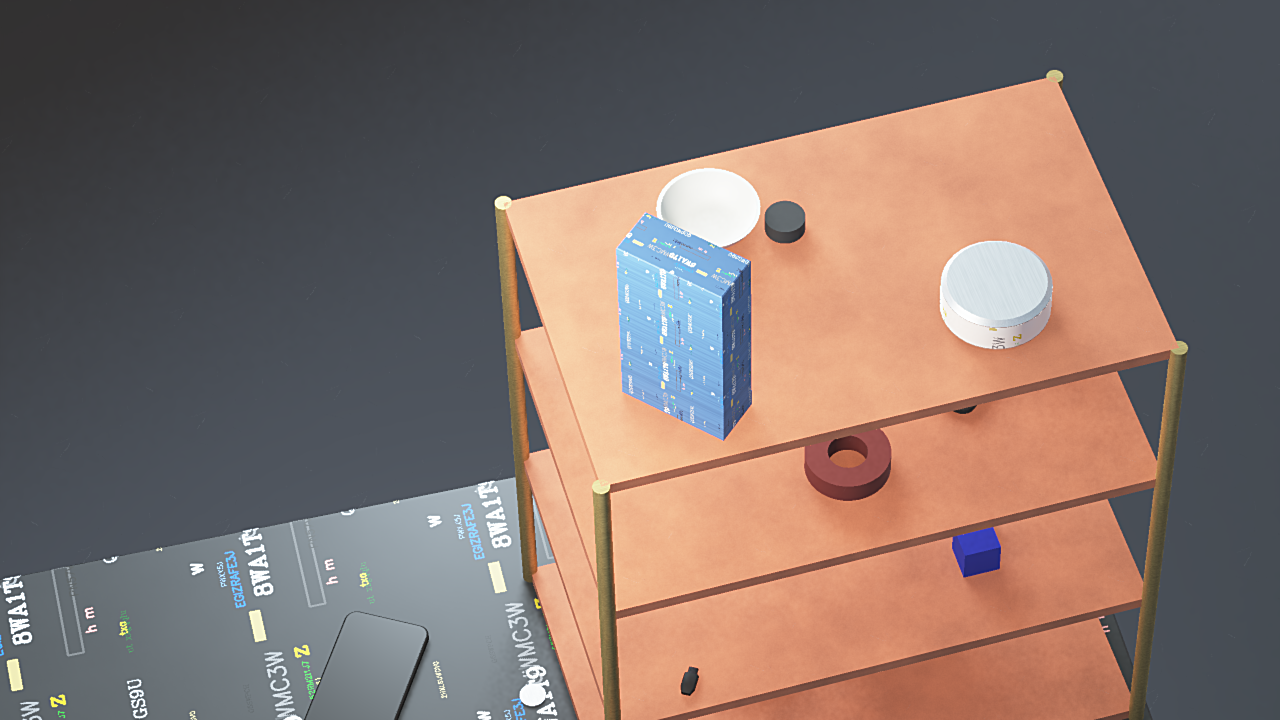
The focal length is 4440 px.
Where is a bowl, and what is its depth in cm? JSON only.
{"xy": [710, 205], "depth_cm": 347.0}
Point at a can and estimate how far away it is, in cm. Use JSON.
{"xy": [996, 295], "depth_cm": 336.8}
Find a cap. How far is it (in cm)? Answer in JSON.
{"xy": [785, 222], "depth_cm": 344.4}
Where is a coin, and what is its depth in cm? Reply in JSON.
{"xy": [532, 695], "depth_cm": 380.1}
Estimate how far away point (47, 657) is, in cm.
383.9
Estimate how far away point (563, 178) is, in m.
5.231
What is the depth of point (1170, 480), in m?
3.503
